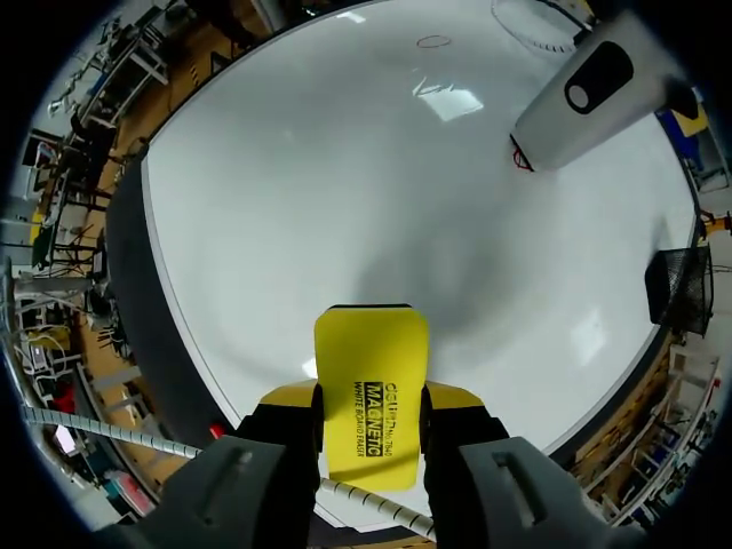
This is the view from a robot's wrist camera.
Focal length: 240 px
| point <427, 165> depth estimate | 6 in |
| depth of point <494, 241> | 6 in |
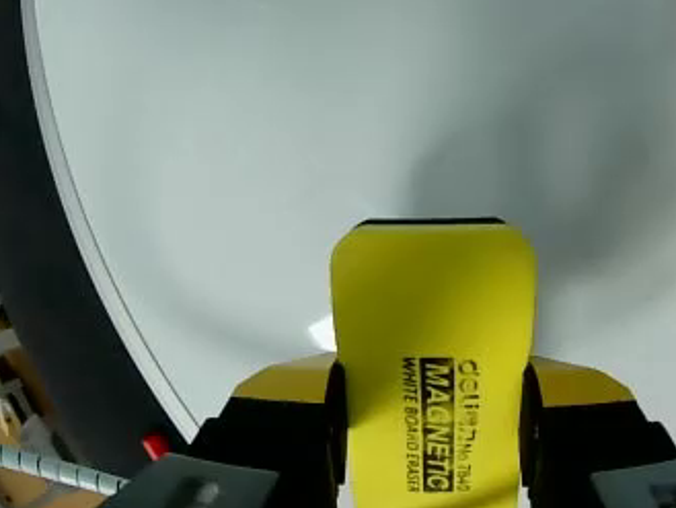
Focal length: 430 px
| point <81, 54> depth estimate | 8 in |
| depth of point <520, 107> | 6 in |
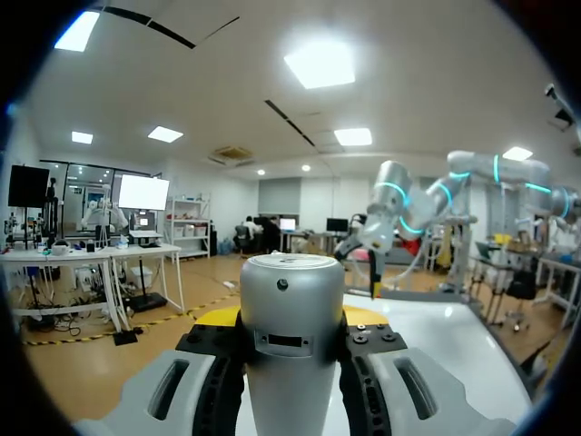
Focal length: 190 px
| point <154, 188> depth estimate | 67 in |
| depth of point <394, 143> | 121 in |
